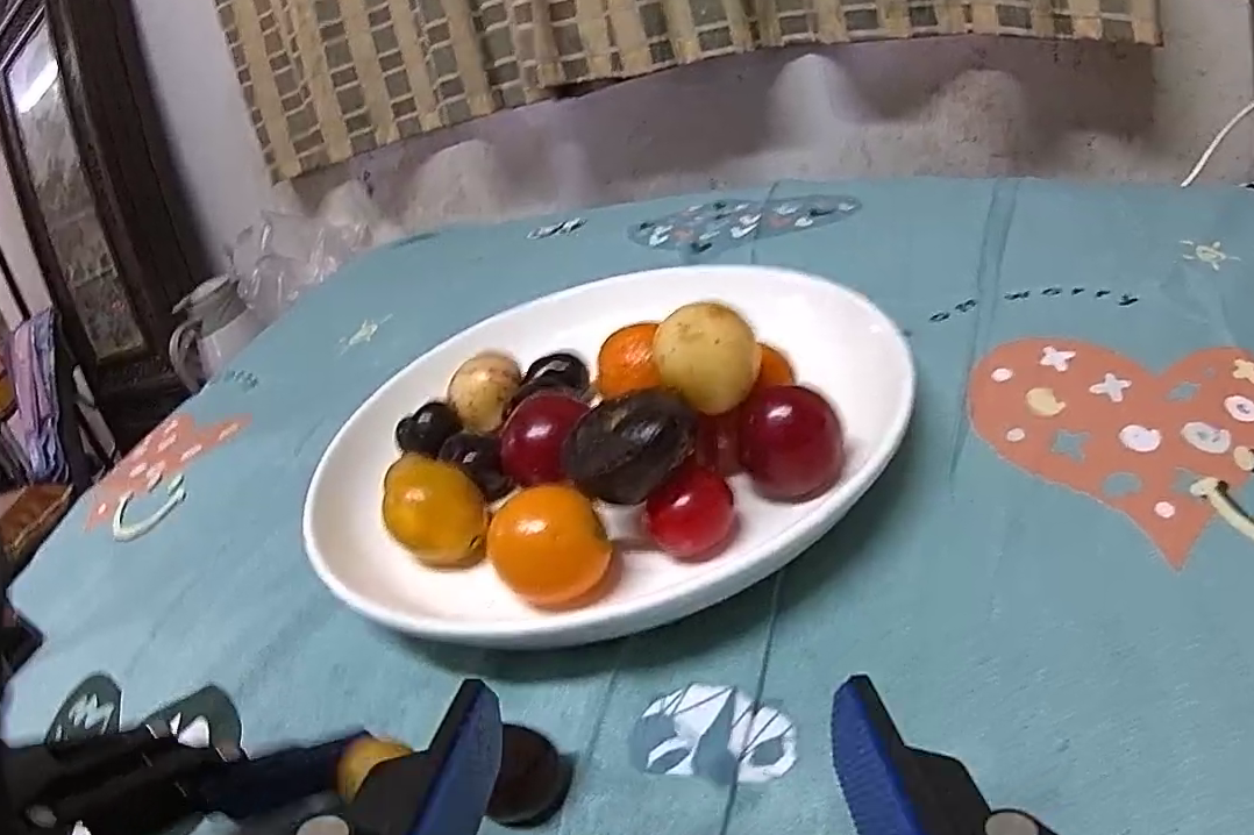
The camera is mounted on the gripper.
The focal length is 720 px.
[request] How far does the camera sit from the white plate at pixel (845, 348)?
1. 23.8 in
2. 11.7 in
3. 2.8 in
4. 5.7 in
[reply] 2
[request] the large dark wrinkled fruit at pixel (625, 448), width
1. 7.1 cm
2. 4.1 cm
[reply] 2
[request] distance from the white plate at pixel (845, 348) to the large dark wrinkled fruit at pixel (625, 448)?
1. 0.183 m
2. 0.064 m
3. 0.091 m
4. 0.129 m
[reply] 4
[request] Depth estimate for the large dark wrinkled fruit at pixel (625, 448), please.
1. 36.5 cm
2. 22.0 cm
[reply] 2
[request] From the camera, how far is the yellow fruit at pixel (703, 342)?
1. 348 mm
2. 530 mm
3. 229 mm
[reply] 3
